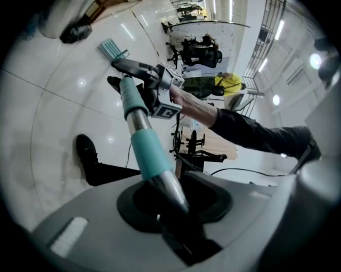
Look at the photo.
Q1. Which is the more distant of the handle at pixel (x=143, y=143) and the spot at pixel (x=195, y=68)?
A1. The spot at pixel (x=195, y=68).

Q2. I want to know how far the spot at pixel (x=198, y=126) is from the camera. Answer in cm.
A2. ~210.7 cm.

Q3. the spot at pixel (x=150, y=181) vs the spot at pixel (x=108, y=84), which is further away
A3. The spot at pixel (x=108, y=84).

